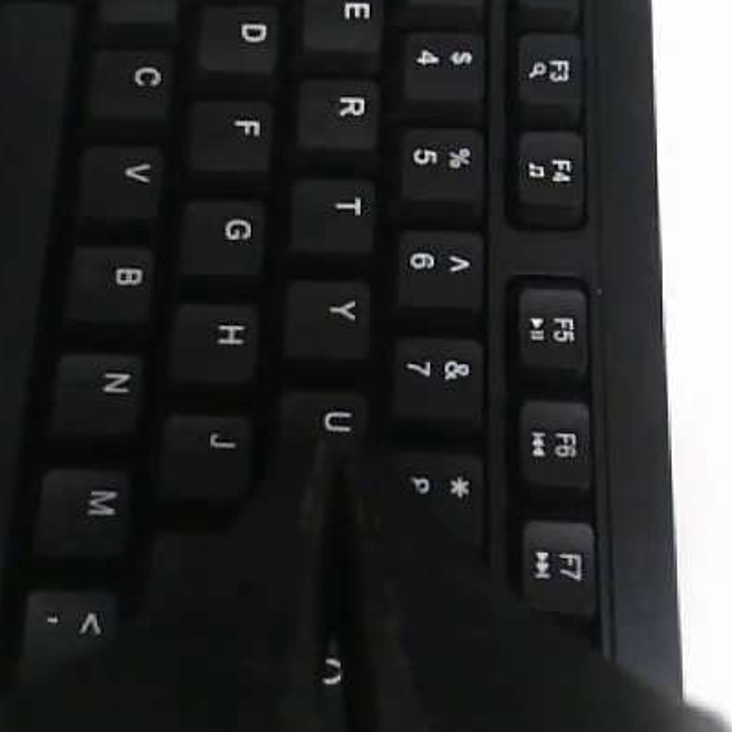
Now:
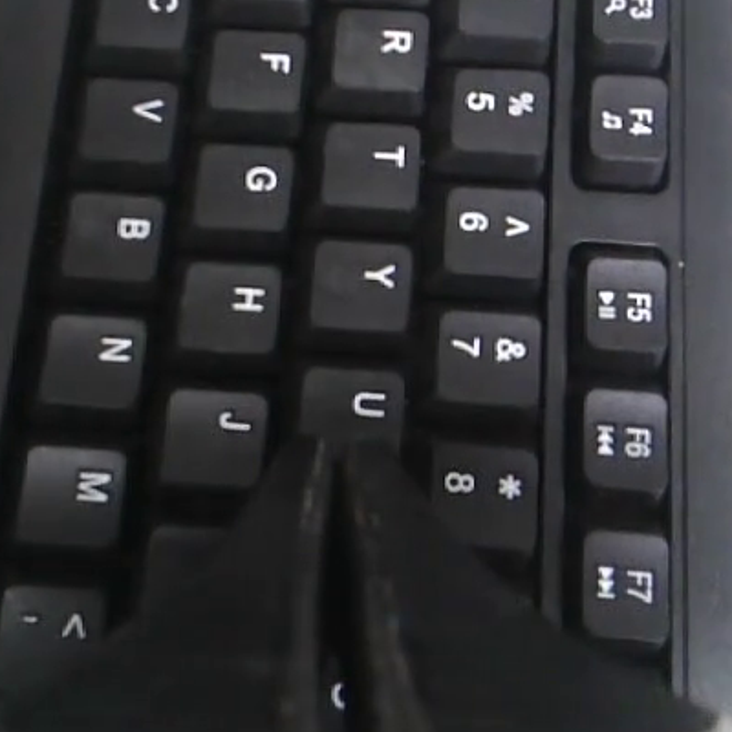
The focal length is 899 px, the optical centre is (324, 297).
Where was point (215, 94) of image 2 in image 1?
[195, 157]
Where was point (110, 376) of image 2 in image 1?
[113, 406]
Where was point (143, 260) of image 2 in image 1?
[137, 304]
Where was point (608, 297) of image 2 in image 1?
[538, 322]
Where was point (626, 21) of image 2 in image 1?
[547, 83]
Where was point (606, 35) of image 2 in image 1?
[530, 97]
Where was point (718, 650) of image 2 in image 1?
[638, 619]
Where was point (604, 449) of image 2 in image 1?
[538, 451]
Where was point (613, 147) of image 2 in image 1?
[539, 193]
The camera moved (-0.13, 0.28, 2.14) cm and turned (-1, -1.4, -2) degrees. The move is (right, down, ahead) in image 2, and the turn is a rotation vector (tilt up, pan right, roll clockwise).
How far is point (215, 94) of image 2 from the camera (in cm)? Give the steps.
Match in image 1: (195, 157)
Lens distortion: small
With the camera's turn undone = (195, 157) rotated by (1, 1.4, 2) degrees = (222, 137)
Parallax in y = 137 - 94 = 43 px
Pixels from centre = 137 - 297 = -160 px
Depth = (focal length * move down - pixels from centre * move ahead) / parallax = (899 * 0.28 - (-160) * 2.14) / 43 = (251.72 - (-342.4)) / 43 = 594.12 / 43 = 13.8 cm
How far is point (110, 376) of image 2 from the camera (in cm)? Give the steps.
Match in image 1: (113, 406)
Lens distortion: small
With the camera's turn undone = (113, 406) rotated by (1, 1.4, 2) degrees = (133, 383)
Parallax in x = 133 - 110 = 23 px
Pixels from centre = 133 - 324 = -191 px
Depth = (focal length * move right - pixels from centre * move ahead) / parallax = (899 * (-0.13) - (-191) * 2.14) / 23 = (-116.87 - (-408.74)) / 23 = 291.87 / 23 = 12.7 cm
